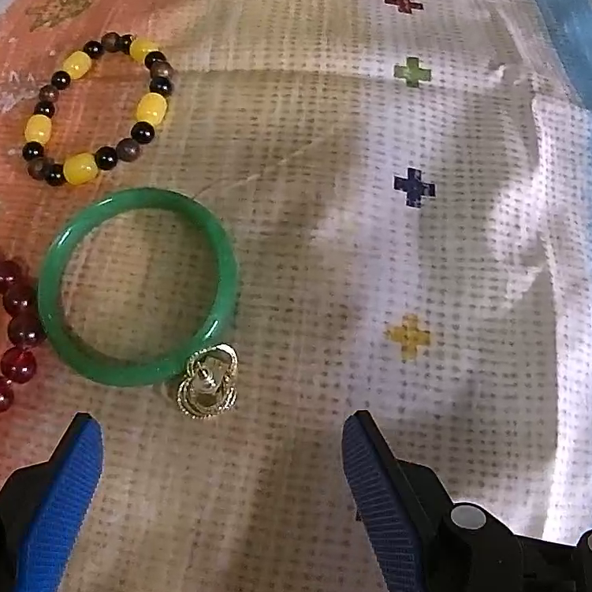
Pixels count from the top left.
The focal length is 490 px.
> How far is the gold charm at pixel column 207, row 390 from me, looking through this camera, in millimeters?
153 mm
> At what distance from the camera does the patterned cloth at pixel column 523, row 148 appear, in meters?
0.16 m
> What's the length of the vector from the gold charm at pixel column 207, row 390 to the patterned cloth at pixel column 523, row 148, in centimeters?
15 cm
